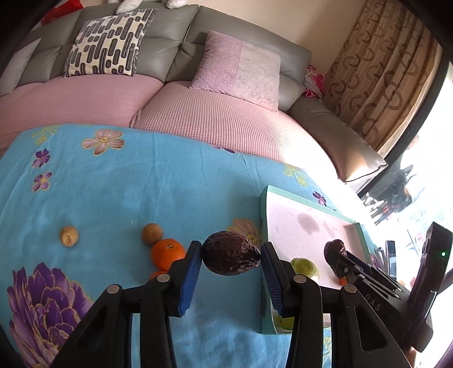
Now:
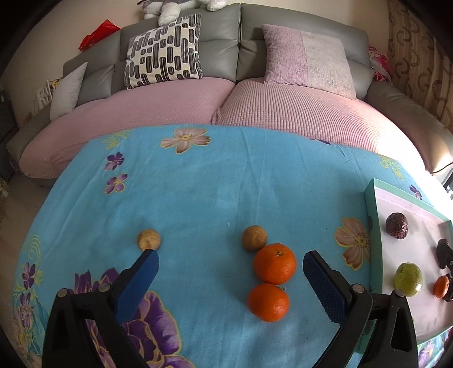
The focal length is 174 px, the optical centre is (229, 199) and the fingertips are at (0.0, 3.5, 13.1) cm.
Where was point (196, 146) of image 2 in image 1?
[111, 149]
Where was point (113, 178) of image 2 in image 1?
[39, 176]
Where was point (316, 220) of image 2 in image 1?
[208, 220]
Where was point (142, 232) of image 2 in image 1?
[63, 228]
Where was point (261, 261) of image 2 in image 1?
[156, 252]
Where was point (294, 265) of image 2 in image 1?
[183, 256]
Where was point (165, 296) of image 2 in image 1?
[85, 284]
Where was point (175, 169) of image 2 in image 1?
[92, 170]
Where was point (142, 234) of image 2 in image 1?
[64, 230]
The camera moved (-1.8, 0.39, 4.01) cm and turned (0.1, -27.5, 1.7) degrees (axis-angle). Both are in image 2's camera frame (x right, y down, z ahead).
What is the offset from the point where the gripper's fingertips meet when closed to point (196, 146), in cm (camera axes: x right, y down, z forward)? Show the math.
Same point in image 1: (111, 149)
Lens distortion: too large to triangulate
Depth by eye ≈ 27.3 cm
Right of the camera ≈ -5.5 cm
Down from the camera ≈ -8.7 cm
From the fingertips = (right, down, depth) − fingertips = (-5.5, -8.7, 27.3) − (0.0, 3.5, 13.1) = (-5.5, -12.2, 14.2) cm
Between the fingers? no
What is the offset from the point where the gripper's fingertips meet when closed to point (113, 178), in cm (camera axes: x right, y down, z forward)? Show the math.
Same point in image 1: (39, 176)
Lens distortion: too large to triangulate
Depth by eye ≈ 23.1 cm
Right of the camera ≈ -18.6 cm
Down from the camera ≈ -3.4 cm
From the fingertips = (right, down, depth) − fingertips = (-18.6, -3.4, 23.1) − (0.0, 3.5, 13.1) = (-18.6, -6.9, 10.0) cm
Between the fingers? no
